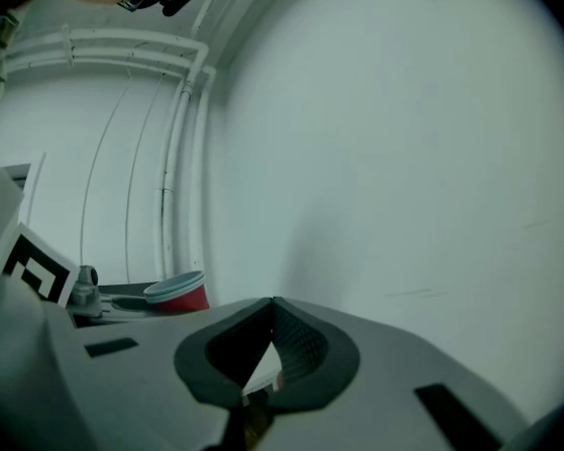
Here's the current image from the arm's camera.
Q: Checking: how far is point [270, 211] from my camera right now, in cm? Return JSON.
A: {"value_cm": 68.3}
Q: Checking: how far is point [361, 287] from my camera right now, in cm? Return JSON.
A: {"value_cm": 37.6}
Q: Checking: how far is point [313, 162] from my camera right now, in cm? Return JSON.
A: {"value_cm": 50.1}
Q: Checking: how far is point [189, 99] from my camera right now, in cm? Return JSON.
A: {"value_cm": 100.4}
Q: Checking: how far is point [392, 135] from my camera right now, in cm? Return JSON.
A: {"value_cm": 30.4}
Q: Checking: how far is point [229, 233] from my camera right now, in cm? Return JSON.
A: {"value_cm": 104.1}
